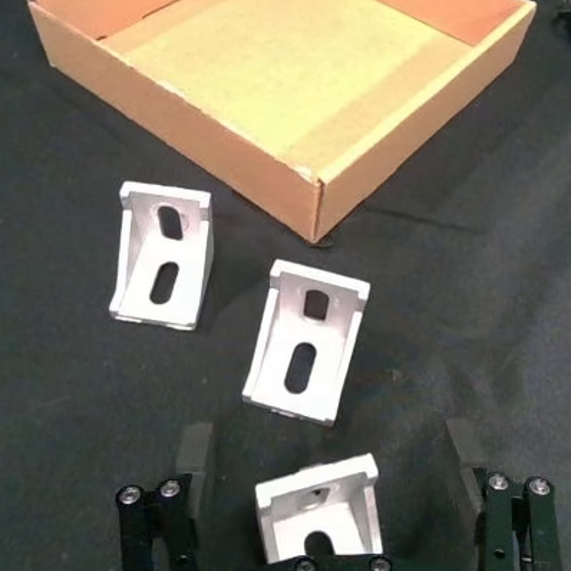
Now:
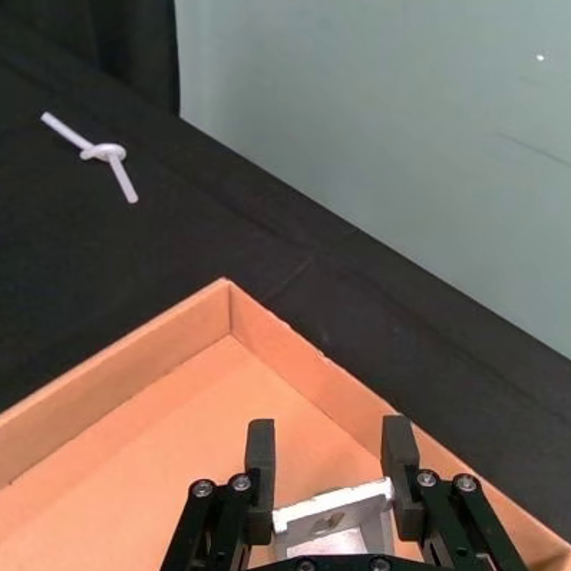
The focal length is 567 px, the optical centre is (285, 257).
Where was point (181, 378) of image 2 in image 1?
out of view
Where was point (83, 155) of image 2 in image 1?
out of view
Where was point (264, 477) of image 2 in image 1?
on the gripper
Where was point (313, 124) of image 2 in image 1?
out of view
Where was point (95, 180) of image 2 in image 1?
out of view
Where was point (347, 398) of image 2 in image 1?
out of view
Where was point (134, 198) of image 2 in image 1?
out of view
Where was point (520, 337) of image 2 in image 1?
out of view
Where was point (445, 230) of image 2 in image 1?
out of view
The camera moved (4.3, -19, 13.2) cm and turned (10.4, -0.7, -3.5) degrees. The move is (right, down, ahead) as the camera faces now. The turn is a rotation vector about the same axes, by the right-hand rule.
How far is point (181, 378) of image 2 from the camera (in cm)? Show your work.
Match in image 1: out of view, so can't triangulate
Depth ≈ 29.6 cm
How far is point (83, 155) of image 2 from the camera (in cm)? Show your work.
Match in image 1: out of view, so can't triangulate
Depth ≈ 42.3 cm
